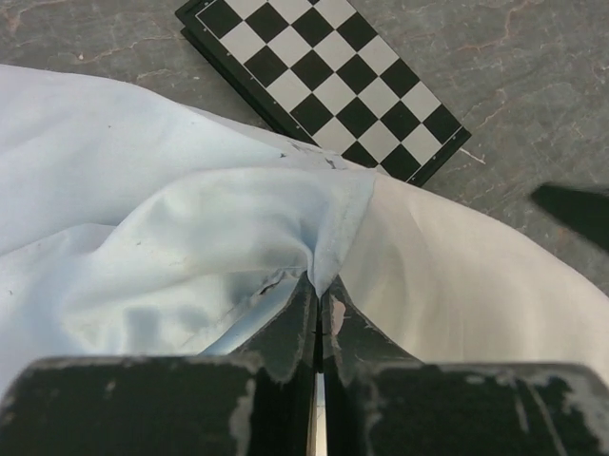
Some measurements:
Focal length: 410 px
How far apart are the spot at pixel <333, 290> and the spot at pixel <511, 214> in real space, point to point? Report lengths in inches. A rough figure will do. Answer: 18 inches
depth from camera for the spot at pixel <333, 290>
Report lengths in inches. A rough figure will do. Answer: 5 inches
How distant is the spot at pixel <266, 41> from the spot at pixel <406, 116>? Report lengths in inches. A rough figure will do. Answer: 7 inches
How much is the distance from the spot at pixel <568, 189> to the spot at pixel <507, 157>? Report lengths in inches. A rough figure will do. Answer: 16 inches
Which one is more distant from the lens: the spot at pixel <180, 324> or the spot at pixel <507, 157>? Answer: the spot at pixel <507, 157>
